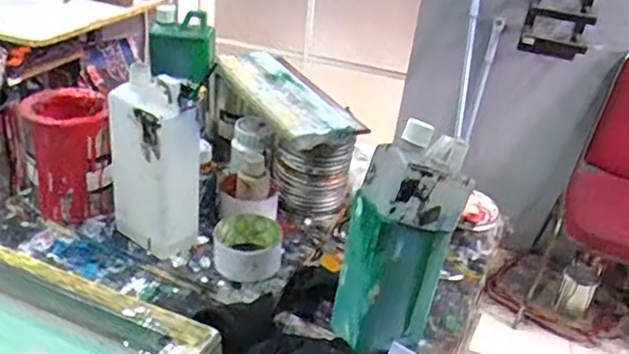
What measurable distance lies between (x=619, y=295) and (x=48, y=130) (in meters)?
1.886

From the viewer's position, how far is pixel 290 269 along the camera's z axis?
74.1cm

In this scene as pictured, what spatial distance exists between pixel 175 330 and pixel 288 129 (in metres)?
0.292

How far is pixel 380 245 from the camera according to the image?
1.889ft

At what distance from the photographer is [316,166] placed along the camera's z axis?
0.804 metres

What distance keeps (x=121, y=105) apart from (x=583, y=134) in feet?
7.398

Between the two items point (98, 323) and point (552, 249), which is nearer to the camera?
point (98, 323)

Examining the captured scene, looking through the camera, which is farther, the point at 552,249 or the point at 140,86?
the point at 552,249

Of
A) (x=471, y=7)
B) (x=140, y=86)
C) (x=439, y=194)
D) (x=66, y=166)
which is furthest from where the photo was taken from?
(x=471, y=7)

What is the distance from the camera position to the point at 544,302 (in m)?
1.969

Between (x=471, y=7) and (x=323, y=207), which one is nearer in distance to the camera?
(x=323, y=207)

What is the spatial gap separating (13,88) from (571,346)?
1.965 metres

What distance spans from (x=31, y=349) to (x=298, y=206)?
1.266 ft

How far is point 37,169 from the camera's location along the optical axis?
29.40 inches

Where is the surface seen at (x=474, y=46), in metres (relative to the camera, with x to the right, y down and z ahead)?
(0.559, -0.454, 2.057)

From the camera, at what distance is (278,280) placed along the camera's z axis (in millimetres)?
721

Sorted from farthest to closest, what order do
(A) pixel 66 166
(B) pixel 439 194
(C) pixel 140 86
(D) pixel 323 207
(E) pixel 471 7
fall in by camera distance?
(E) pixel 471 7 → (D) pixel 323 207 → (A) pixel 66 166 → (C) pixel 140 86 → (B) pixel 439 194

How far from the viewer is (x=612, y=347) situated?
191.3 centimetres

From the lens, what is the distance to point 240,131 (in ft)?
2.756

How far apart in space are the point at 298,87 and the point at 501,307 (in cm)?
143.5

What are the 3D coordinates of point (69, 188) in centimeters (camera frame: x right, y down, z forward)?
(-31.2, 1.5, 75.3)

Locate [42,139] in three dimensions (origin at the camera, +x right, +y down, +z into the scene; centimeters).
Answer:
(-32.9, -4.6, 71.5)

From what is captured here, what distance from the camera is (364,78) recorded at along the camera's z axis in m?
2.475
